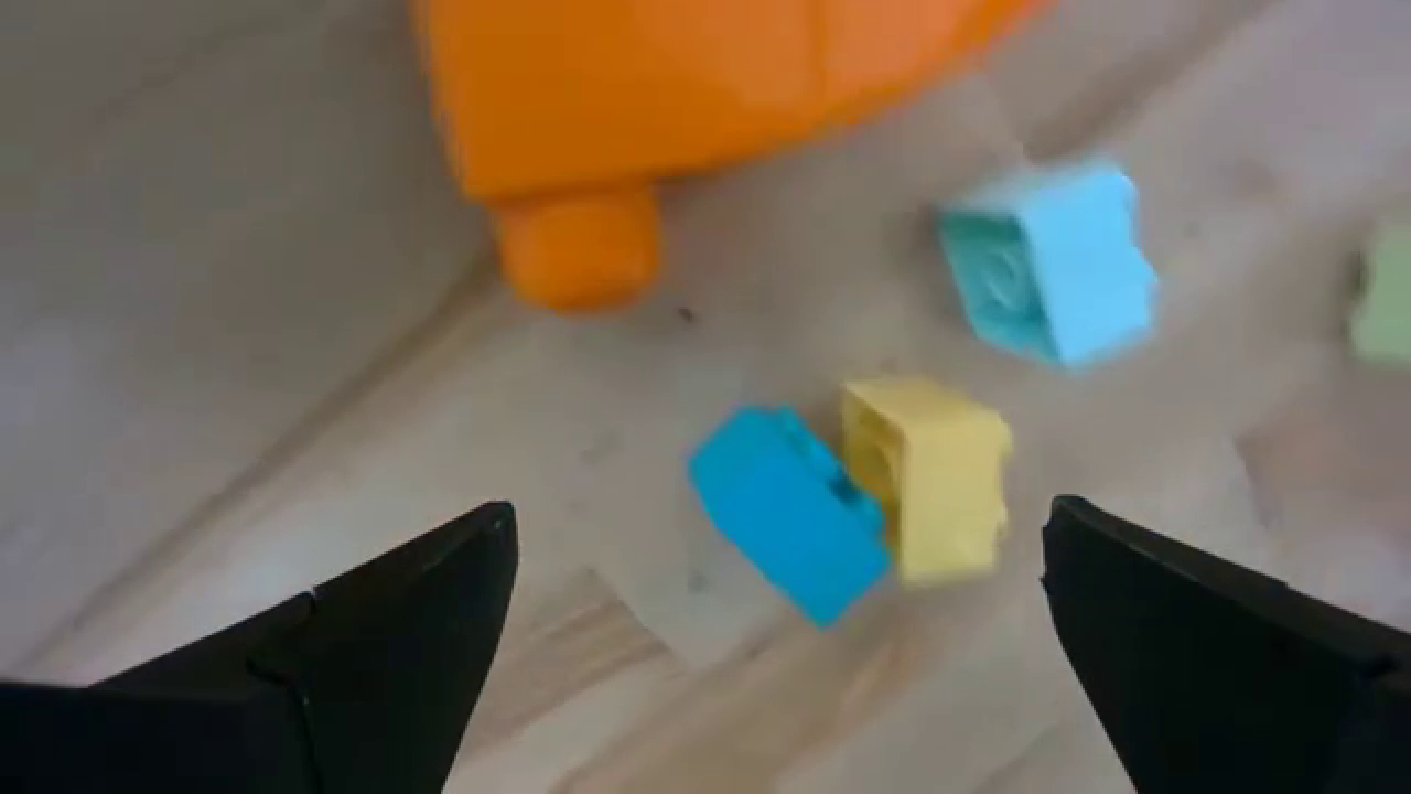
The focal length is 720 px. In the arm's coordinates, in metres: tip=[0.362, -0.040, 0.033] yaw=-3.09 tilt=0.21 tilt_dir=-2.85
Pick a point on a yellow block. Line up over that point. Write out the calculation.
Yellow block: pixel (927, 477)
Where the gripper would land: (750, 484)
Error right in the picture: about 0.032 m
Error up in the picture: about -0.001 m
Picture right, in the arm's axes = (cos(yaw), sin(yaw)) = (cos(-3.09), sin(-3.09)) = (-0.999, -0.052)
Picture up, in the arm's axes = (-sin(yaw), cos(yaw)) = (0.052, -0.999)
Move = error right * picture right + error up * picture up = 0.032 * (-0.999, -0.052) + (-0.001) * (0.052, -0.999) = (-0.032, -0.001) m
Target = tip + move = (0.362, -0.040) + (-0.032, -0.001) = (0.330, -0.041) m
Length of the move = sqrt((-0.032)^2 + (-0.001)^2) = 0.032 m
Already lined up (within 0.02 m)? 0.032 >= 0.02, so no
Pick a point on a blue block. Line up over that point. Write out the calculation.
Blue block: pixel (788, 512)
Where the gripper would land: (750, 484)
Error right in the picture: about 0.007 m
Error up in the picture: about -0.005 m
Picture right, in the arm's axes = (cos(yaw), sin(yaw)) = (cos(-3.09), sin(-3.09)) = (-0.999, -0.052)
Picture up, in the arm's axes = (-sin(yaw), cos(yaw)) = (0.052, -0.999)
Move = error right * picture right + error up * picture up = 0.007 * (-0.999, -0.052) + (-0.005) * (0.052, -0.999) = (-0.007, 0.005) m
Target = tip + move = (0.362, -0.040) + (-0.007, 0.005) = (0.355, -0.035) m
Length of the move = sqrt((-0.007)^2 + 0.005^2) = 0.009 m
Already lined up (within 0.02 m)? 0.009 < 0.02, so yes
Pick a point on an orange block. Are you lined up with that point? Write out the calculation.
Orange block: pixel (660, 89)
Where the gripper would land: (750, 484)
Error right in the picture: about -0.015 m
Error up in the picture: about 0.064 m
Picture right, in the arm's axes = (cos(yaw), sin(yaw)) = (cos(-3.09), sin(-3.09)) = (-0.999, -0.052)
Picture up, in the arm's axes = (-sin(yaw), cos(yaw)) = (0.052, -0.999)
Move = error right * picture right + error up * picture up = -0.015 * (-0.999, -0.052) + 0.064 * (0.052, -0.999) = (0.018, -0.063) m
Target = tip + move = (0.362, -0.040) + (0.018, -0.063) = (0.380, -0.103) m
Length of the move = sqrt(0.018^2 + (-0.063)^2) = 0.066 m
Lined up (within 0.02 m)? 0.066 >= 0.02, so no
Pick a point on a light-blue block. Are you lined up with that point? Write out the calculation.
Light-blue block: pixel (1048, 261)
Where the gripper would land: (750, 484)
Error right in the picture: about 0.052 m
Error up in the picture: about 0.037 m
Picture right, in the arm's axes = (cos(yaw), sin(yaw)) = (cos(-3.09), sin(-3.09)) = (-0.999, -0.052)
Picture up, in the arm's axes = (-sin(yaw), cos(yaw)) = (0.052, -0.999)
Move = error right * picture right + error up * picture up = 0.052 * (-0.999, -0.052) + 0.037 * (0.052, -0.999) = (-0.050, -0.040) m
Target = tip + move = (0.362, -0.040) + (-0.050, -0.040) = (0.312, -0.080) m
Length of the move = sqrt((-0.050)^2 + (-0.040)^2) = 0.064 m
Lined up (within 0.02 m)? 0.064 >= 0.02, so no
